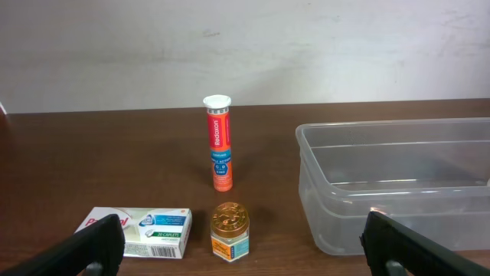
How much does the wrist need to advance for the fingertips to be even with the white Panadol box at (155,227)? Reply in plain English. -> 5.0 in along the approach axis.
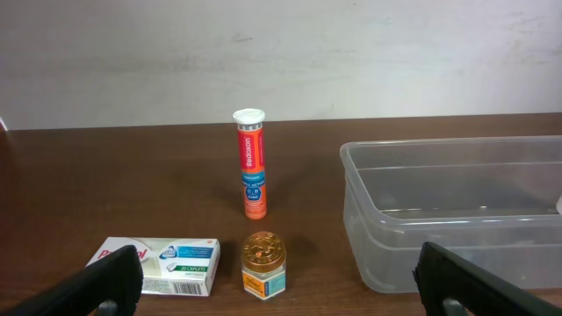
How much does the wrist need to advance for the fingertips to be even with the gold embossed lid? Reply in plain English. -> 4.5 in along the approach axis.
